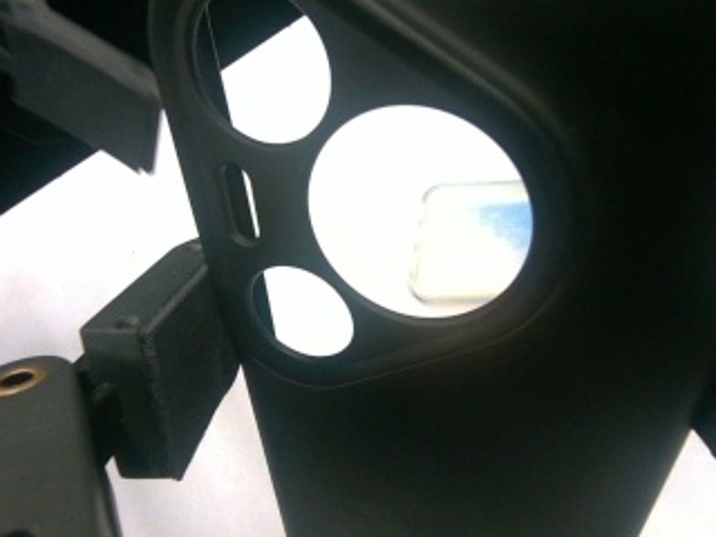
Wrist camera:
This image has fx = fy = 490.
<question>How far would I have to move to get from the spot at pixel (417,260) to the spot at pixel (625,298) in a straight line?
A. 7.8 in
B. 5.3 in</question>
<answer>A. 7.8 in</answer>
<question>How far would I have to move to get from the spot at pixel (428,135) to the spot at pixel (464,385) in a straight line?
A. 5.7 in
B. 10.7 in
C. 20.4 in
D. 3.0 in</question>
<answer>B. 10.7 in</answer>
<question>How far would I have to move to get from the spot at pixel (213,294) to the spot at pixel (180,227) in a straight line?
A. 6.1 in
B. 11.3 in</question>
<answer>B. 11.3 in</answer>
